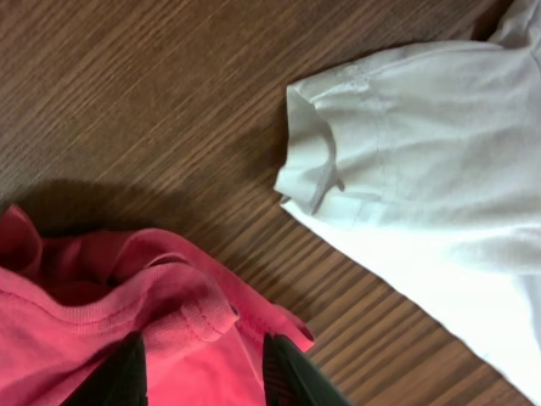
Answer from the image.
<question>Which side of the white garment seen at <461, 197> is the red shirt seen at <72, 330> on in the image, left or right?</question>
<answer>left</answer>
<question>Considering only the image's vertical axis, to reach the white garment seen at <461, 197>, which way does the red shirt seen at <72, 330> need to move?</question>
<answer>up</answer>
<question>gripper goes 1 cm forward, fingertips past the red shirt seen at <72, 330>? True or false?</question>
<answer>false</answer>
